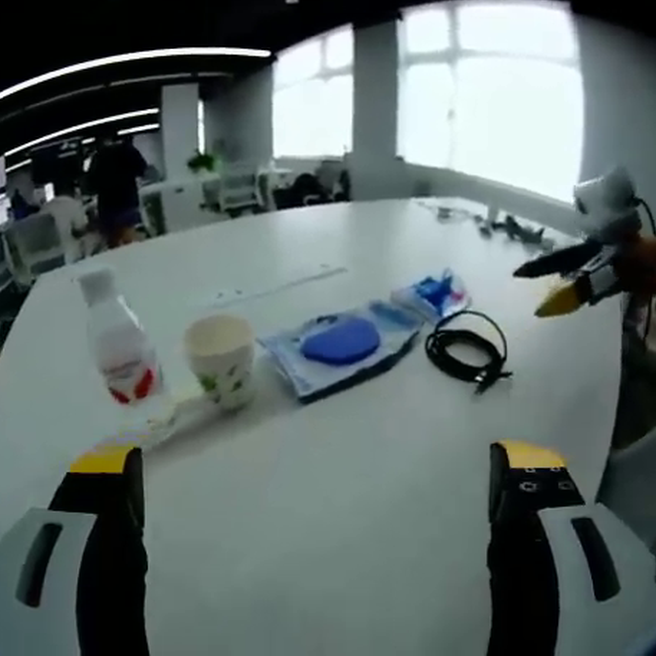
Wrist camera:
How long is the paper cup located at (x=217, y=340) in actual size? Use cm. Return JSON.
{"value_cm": 9.3}
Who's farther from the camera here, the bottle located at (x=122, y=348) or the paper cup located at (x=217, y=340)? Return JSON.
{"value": "paper cup"}
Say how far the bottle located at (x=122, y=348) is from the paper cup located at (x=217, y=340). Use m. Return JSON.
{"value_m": 0.112}
